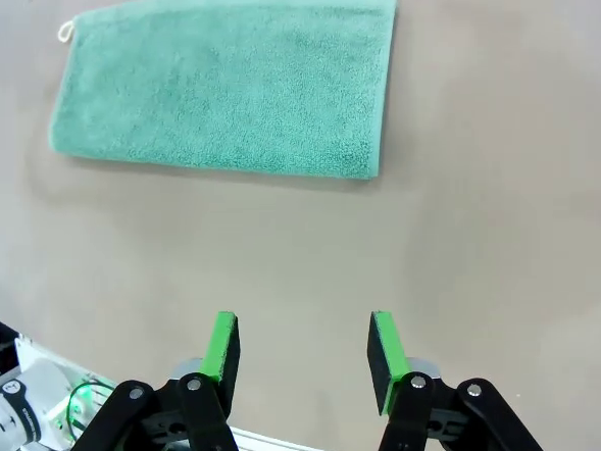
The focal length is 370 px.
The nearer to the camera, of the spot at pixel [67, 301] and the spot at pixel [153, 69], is the spot at pixel [153, 69].
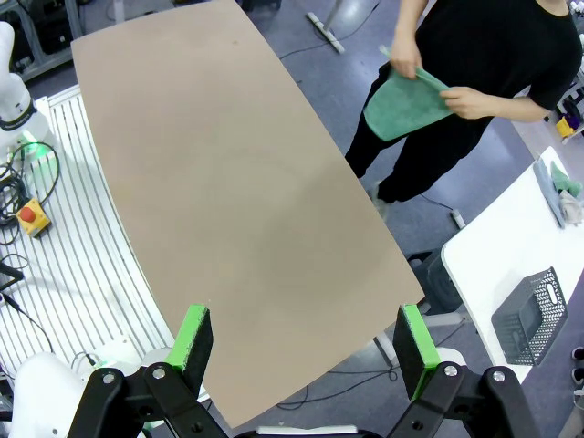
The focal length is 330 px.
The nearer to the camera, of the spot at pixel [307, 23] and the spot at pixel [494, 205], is the spot at pixel [494, 205].
